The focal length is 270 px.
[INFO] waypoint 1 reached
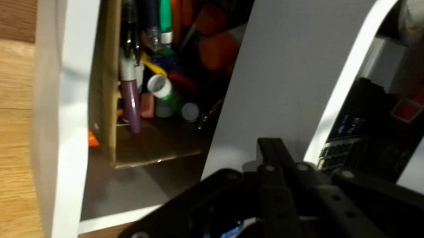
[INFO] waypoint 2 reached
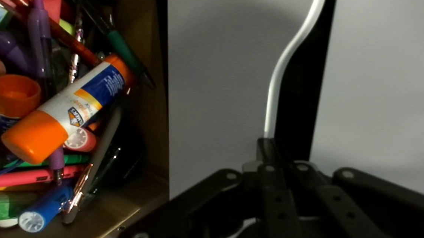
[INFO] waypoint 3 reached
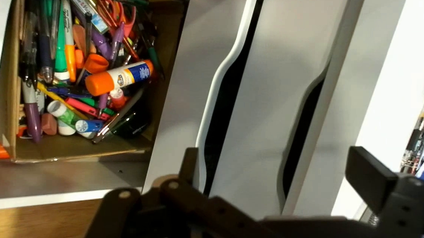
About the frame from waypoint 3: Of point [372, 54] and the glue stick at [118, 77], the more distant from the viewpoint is the glue stick at [118, 77].
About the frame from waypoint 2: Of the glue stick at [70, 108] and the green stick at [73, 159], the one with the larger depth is the green stick.
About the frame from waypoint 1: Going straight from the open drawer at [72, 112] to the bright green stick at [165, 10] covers 13.1 cm.
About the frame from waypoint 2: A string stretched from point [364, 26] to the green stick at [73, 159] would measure 24.8 cm.
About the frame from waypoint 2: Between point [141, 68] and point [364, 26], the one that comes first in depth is point [364, 26].
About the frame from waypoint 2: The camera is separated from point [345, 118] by 16.4 cm.
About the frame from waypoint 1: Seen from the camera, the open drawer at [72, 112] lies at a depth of 17.2 cm.
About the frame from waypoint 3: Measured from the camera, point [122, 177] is 44.1 cm away.
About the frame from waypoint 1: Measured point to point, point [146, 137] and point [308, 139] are 16.3 cm apart.
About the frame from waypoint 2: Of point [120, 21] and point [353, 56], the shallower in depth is point [353, 56].
